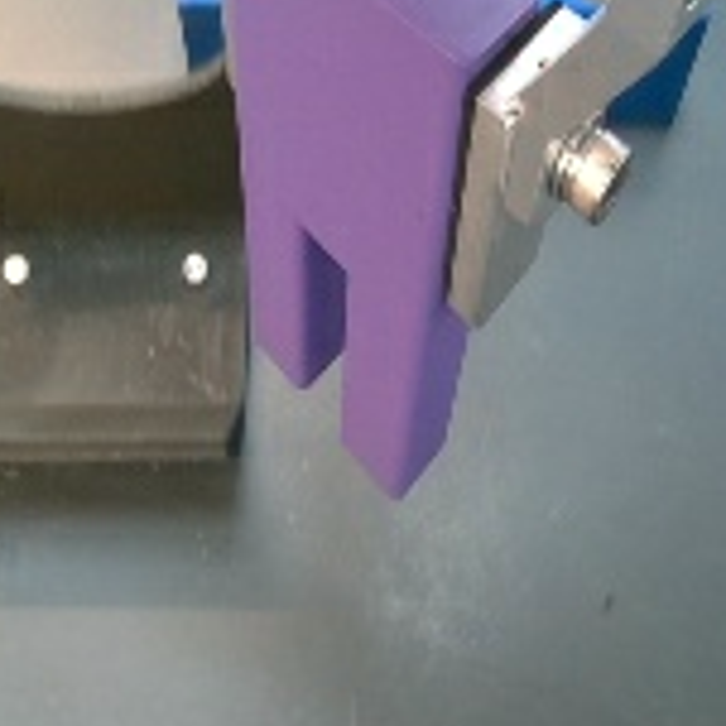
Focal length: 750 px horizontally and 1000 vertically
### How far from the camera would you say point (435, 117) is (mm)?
109 mm, roughly.

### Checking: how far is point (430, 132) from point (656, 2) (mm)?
The distance is about 35 mm.

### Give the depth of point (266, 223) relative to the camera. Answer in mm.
163 mm or so.

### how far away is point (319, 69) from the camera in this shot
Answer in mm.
The camera is 124 mm from point (319, 69).

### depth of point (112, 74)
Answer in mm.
Its depth is about 366 mm.

